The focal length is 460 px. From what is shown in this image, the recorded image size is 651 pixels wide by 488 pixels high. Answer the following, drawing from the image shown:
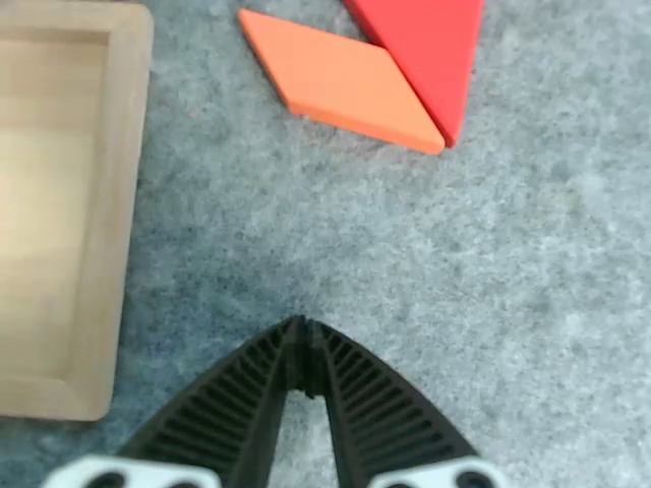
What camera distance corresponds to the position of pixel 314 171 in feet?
0.466

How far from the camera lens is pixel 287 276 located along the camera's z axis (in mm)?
138

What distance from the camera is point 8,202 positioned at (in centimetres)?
13.6

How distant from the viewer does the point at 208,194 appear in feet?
0.461

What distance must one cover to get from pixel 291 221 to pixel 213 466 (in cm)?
7.6

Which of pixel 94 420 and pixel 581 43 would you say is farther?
pixel 581 43

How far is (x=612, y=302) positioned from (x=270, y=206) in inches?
4.23

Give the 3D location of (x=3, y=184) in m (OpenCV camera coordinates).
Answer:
(-0.100, -0.018, 0.137)

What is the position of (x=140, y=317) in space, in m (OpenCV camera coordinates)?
(-0.058, 0.022, 0.135)

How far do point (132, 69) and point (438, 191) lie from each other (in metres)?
0.099

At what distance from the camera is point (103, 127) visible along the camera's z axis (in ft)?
0.440

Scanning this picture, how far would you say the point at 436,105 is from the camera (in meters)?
0.137

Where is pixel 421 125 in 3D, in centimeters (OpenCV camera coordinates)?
(2.5, -3.5, 13.5)

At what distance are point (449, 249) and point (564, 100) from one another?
0.062 m

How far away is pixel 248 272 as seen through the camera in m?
0.137

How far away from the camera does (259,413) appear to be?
8.9cm

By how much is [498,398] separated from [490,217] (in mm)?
54

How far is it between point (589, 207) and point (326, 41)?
9.6 centimetres

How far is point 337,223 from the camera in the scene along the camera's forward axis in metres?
0.140

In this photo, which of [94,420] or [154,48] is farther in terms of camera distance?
[154,48]
